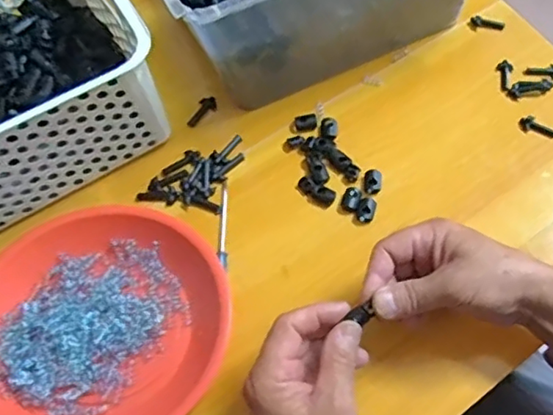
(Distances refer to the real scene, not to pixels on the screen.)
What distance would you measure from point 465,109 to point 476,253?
212mm

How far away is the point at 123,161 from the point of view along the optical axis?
545 millimetres

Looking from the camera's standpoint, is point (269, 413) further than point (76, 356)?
No

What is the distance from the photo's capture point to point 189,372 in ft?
1.502

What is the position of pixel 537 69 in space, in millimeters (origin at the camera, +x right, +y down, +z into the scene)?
(258, -138, 536)

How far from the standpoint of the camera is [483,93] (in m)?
0.541

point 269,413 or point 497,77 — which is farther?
point 497,77

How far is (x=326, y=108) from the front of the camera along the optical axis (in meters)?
0.550

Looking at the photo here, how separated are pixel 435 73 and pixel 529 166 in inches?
5.16

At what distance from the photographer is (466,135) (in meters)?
0.526

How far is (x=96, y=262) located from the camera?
507 mm

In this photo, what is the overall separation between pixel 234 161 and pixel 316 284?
138 mm

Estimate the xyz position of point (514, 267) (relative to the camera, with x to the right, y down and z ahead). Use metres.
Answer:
(0.161, 0.040, 0.364)

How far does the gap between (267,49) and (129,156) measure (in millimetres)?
152

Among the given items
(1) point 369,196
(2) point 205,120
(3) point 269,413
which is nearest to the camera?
(3) point 269,413

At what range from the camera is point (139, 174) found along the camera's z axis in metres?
0.551

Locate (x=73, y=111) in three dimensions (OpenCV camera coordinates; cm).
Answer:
(-14.3, -6.9, 47.7)

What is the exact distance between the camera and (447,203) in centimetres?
49.2

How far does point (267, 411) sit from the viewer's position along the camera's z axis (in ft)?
1.197

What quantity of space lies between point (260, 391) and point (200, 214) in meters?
0.196

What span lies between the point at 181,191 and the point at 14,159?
12.1cm

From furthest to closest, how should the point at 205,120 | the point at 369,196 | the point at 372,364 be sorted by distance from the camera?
the point at 205,120, the point at 369,196, the point at 372,364

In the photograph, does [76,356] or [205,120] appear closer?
[76,356]
